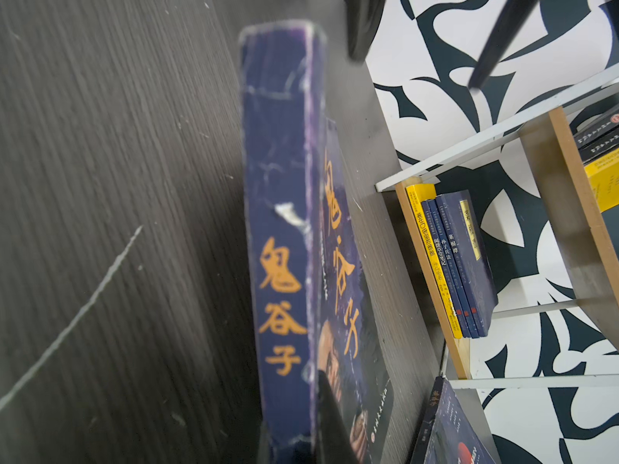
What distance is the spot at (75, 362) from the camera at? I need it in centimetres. Around 7.9 cm
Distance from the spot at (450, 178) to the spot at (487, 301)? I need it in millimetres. Around 285 mm
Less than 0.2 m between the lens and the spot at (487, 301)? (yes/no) No
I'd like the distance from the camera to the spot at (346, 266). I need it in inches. Around 6.8 in
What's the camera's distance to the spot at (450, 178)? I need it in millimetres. Around 592 mm
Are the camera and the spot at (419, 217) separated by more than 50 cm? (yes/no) No
